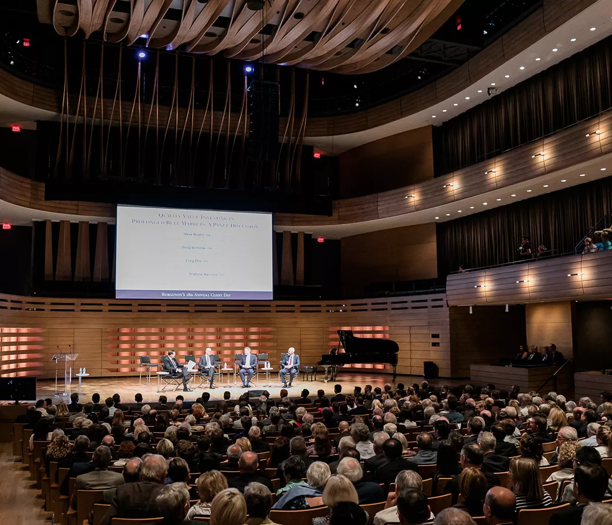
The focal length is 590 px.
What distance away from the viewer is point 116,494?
163 inches

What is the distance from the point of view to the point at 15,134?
20312 millimetres

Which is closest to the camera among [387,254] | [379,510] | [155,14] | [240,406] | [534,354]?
[379,510]

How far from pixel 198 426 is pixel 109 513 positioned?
3.95m

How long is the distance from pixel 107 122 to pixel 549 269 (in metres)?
14.7

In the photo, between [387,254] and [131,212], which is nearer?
[131,212]

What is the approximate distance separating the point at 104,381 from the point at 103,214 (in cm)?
550

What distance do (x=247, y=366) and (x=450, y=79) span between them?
10.8 m

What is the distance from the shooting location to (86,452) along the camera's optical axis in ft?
20.4

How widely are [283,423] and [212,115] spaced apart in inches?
590

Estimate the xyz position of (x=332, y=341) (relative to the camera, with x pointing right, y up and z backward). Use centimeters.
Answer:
(103, -305, -2261)

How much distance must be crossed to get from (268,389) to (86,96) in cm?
1129

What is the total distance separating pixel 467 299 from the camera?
17984 millimetres

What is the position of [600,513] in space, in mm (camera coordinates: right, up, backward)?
(1351, -1155, -2701)

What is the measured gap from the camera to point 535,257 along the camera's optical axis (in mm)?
17938

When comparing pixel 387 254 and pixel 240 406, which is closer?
pixel 240 406

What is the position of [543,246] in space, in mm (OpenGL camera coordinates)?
(7196, 498, -17812)

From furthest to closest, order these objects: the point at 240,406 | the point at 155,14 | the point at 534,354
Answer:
the point at 534,354, the point at 155,14, the point at 240,406

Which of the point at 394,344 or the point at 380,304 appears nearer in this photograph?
the point at 394,344

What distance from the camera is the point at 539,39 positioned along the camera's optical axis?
14.8 meters

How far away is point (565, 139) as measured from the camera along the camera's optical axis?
1472 centimetres

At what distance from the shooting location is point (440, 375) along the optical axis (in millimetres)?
19406

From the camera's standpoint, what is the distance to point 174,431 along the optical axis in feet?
20.3
